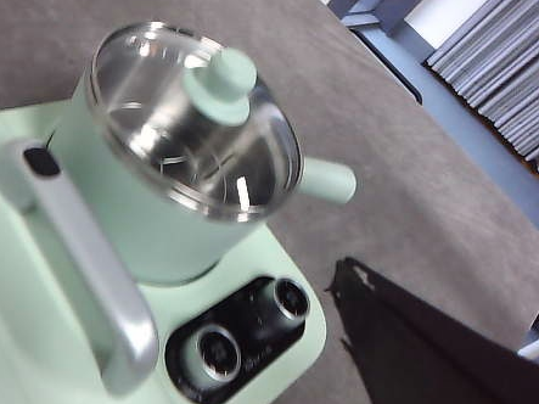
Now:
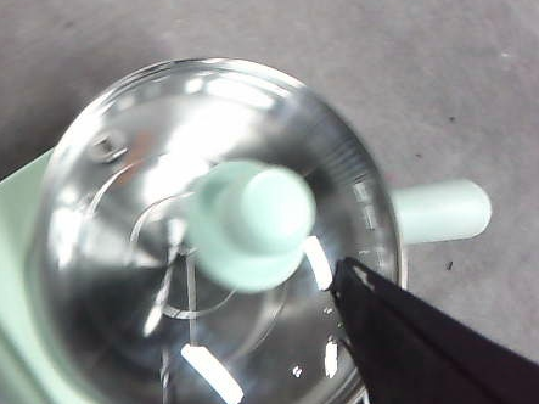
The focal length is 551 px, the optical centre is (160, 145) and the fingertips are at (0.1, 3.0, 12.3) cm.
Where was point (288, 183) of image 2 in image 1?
[242, 57]
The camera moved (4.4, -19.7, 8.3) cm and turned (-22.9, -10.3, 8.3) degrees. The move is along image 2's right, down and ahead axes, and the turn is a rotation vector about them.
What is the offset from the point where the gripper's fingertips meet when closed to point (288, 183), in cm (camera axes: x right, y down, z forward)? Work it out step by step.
Same point in image 1: (242, 57)
Lens distortion: small
Corrected for the turn = (242, 57) rotated by (22.9, 10.3, -8.3) degrees = (337, -233)
Disparity in y = -233 - 183 = -416 px
Pixels from centre = -233 - 145 = -378 px
Depth = (focal length × move down - pixels from centre × move ahead) / disparity = (551 × (-19.7) - (-378) × 8.3) / (-416) = (-10854.7 - (-3137.4)) / (-416) = -7717.3 / (-416) = 18.6 cm
Right of the camera = (x - centre x) × depth / focal length = (288 - 160) × 18.6 / 551 = 4.3 cm
Down from the camera = (y - centre y) × depth / focal length = (183 - 145) × 18.6 / 551 = 1.3 cm
From the fingertips = (right, down, depth) - fingertips = (4.3, 1.3, 18.6) - (0.1, 3.0, 12.3) = (4.2, -1.7, 6.3) cm
Is that point where the fingertips would close? no
